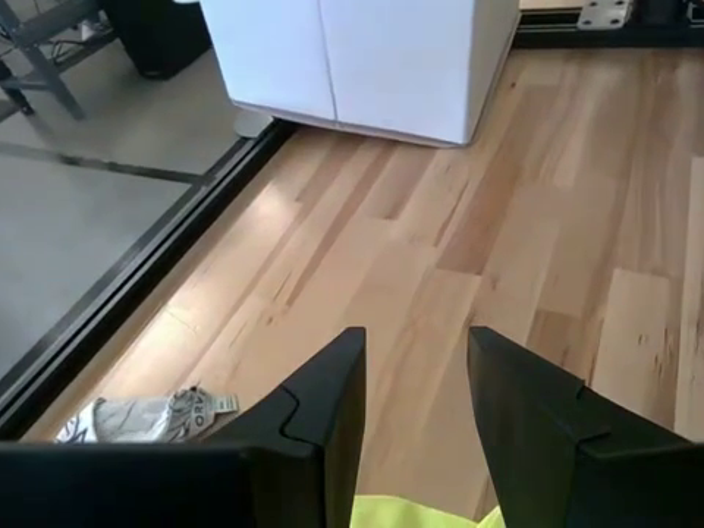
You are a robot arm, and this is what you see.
* **viewer distance to point (x=153, y=386):** 36.1 cm
* **foreground pick, point (x=125, y=206) vs point (x=453, y=129):** Point (x=453, y=129)
* **camera-to-point (x=46, y=200) distance:** 251.9 cm
* **further back: point (x=147, y=367) or point (x=392, y=395):** Point (x=147, y=367)
* **depth reading for point (x=184, y=163):** 245.2 cm
